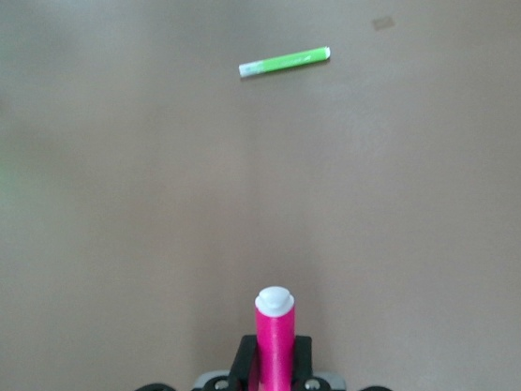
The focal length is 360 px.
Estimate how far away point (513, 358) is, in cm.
34.3
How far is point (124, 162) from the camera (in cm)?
49.1
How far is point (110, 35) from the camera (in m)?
0.599
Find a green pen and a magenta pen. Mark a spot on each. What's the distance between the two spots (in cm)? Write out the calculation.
Green pen: pixel (321, 53), depth ~ 51.4 cm
Magenta pen: pixel (275, 313), depth ~ 13.8 cm
Offset across the image ~ 28.1 cm
Depth offset = 51.4 - 13.8 = 37.6 cm
Distance = sqrt(offset across the image**2 + depth offset**2) = sqrt(28.1**2 + 37.6**2) = 46.9 cm
